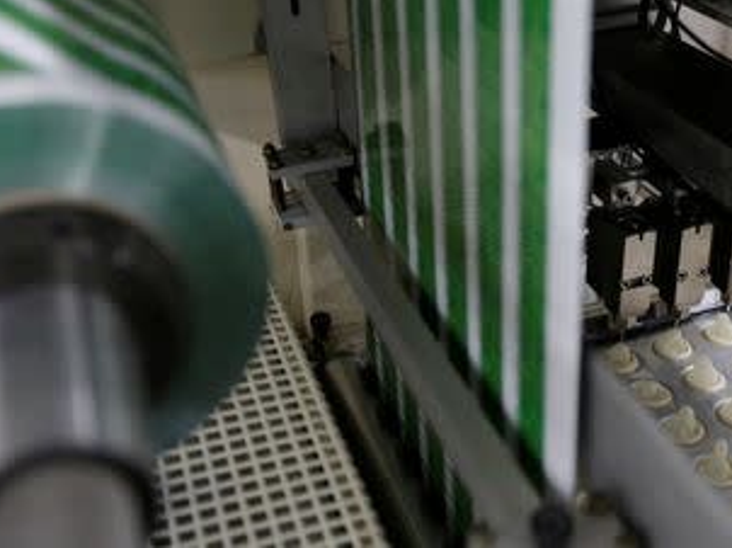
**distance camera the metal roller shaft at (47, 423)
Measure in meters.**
0.596 meters

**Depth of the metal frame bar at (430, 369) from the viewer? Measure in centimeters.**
89.0 centimeters

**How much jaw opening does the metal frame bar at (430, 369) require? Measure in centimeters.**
2.4 centimeters

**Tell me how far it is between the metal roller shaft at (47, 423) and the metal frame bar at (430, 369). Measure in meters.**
0.327 meters

